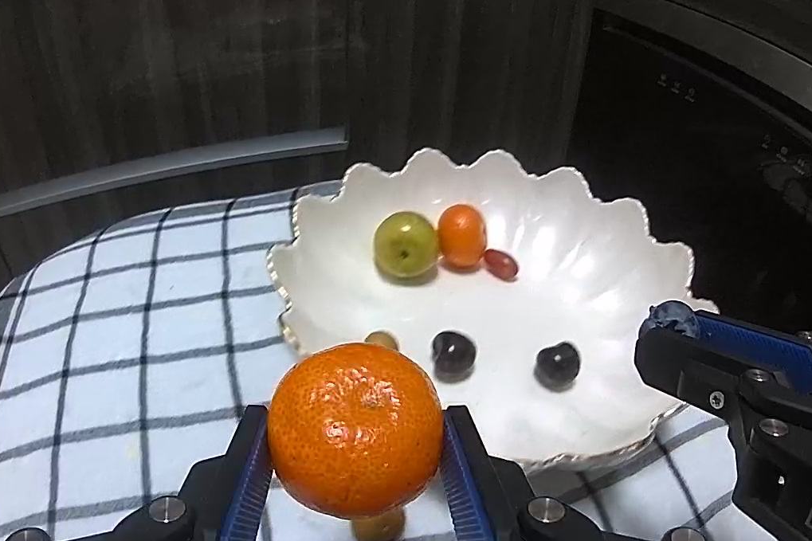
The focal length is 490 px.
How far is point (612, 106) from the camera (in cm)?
65.0
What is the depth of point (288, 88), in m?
0.640
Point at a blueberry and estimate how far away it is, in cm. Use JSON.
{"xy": [451, 350], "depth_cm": 28.3}
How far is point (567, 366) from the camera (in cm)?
27.2
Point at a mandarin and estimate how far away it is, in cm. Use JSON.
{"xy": [354, 414], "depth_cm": 10.6}
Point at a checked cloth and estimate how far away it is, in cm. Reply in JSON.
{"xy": [115, 368], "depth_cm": 29.8}
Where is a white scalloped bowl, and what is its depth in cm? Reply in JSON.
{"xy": [593, 271], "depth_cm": 34.7}
